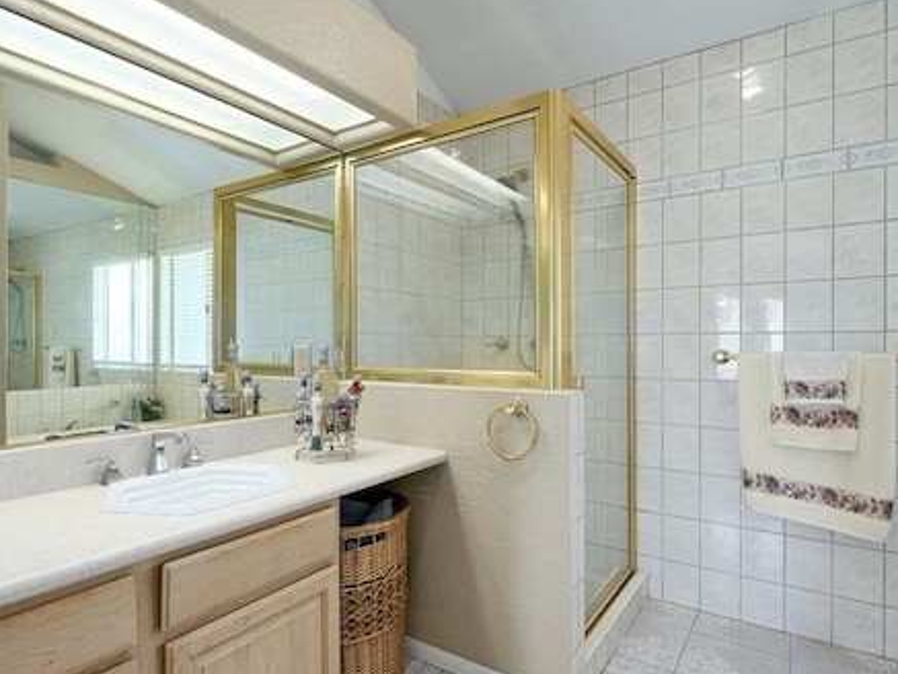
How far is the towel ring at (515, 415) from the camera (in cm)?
168.7
